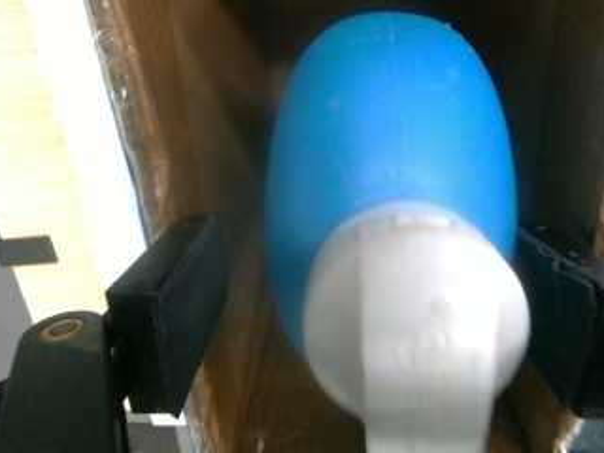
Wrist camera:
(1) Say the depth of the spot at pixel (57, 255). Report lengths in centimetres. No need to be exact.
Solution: approx. 30 centimetres
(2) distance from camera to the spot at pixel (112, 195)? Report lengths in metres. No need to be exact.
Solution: approx. 0.27 metres
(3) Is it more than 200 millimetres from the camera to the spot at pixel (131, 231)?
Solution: yes
